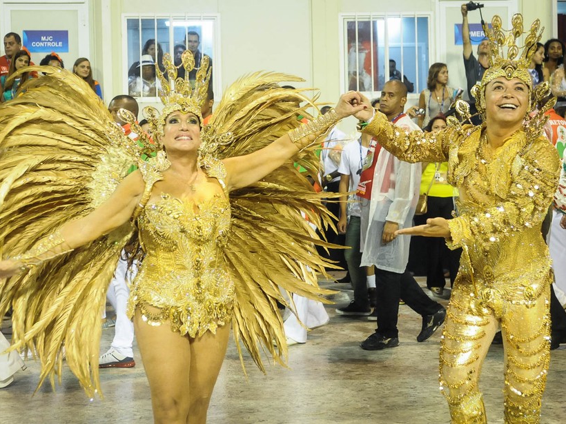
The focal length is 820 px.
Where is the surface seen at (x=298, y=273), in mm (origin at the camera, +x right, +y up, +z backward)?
(84, -331, -4403)

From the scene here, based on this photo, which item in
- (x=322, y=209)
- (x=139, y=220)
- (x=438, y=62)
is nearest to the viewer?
(x=139, y=220)

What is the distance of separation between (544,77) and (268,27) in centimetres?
409

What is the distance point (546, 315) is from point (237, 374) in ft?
8.94

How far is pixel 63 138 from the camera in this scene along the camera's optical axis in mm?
4137

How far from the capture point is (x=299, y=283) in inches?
168

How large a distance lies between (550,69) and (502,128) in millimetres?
6797

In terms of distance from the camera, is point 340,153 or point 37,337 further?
point 340,153

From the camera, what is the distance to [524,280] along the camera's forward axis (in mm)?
3846

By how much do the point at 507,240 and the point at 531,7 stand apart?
9.41 m

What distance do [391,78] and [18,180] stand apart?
351 inches

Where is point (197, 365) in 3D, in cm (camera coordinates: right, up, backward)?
(-40, -71, -378)

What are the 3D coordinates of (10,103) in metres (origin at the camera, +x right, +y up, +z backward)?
(-1.40, 0.56, -4.20)

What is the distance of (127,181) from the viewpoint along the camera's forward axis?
3732 millimetres

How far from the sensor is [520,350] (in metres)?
3.82

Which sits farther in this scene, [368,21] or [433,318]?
[368,21]

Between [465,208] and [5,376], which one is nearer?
[465,208]

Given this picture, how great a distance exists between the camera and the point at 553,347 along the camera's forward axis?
6460 millimetres

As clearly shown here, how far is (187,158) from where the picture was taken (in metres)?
3.80

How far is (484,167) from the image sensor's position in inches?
154

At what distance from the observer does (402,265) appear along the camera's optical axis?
6331 millimetres

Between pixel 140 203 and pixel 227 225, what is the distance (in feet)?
1.36

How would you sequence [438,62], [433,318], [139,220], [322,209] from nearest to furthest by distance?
[139,220] → [322,209] → [433,318] → [438,62]
